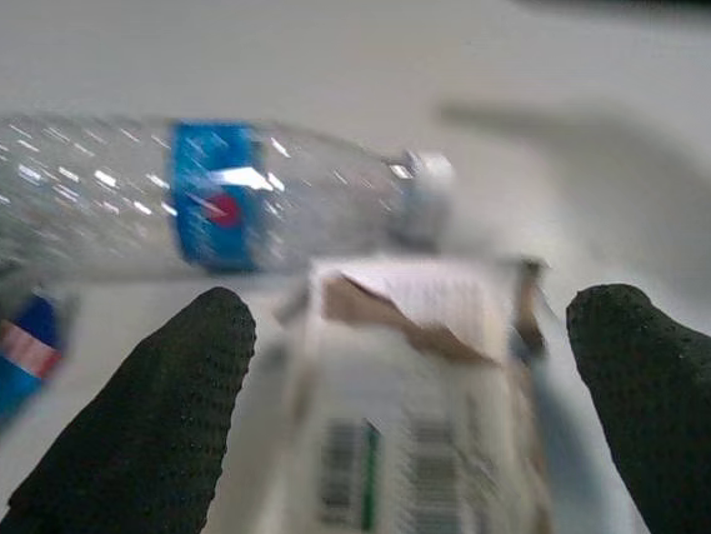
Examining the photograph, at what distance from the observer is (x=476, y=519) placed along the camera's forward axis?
0.104 m

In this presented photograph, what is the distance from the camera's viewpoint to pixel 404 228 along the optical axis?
18.1 cm

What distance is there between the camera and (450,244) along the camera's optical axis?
17.2 centimetres

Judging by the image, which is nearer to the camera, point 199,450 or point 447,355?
point 199,450

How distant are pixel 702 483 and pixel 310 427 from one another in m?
0.081

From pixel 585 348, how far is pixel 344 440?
0.058m

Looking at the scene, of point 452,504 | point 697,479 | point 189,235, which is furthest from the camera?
point 189,235

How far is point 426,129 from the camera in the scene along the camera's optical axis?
0.695 ft

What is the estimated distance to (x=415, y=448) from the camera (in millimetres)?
116

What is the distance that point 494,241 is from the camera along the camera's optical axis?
172mm

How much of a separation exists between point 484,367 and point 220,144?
0.339 feet

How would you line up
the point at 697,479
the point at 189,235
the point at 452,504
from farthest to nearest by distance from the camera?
the point at 189,235 → the point at 452,504 → the point at 697,479

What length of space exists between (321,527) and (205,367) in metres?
0.053

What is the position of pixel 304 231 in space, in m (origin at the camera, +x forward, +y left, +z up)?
(0.170, 0.017, 0.011)

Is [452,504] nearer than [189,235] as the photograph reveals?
Yes

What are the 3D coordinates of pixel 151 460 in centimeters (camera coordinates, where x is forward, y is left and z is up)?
(6.2, 2.5, -2.4)

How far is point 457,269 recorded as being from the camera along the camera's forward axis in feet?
0.488

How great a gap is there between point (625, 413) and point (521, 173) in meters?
0.131

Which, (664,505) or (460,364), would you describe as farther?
(460,364)

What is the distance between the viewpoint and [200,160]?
0.511 ft

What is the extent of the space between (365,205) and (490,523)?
10.5 centimetres

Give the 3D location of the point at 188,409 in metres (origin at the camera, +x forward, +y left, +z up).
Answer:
(0.070, 0.023, -0.020)

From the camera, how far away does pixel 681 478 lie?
0.213 feet
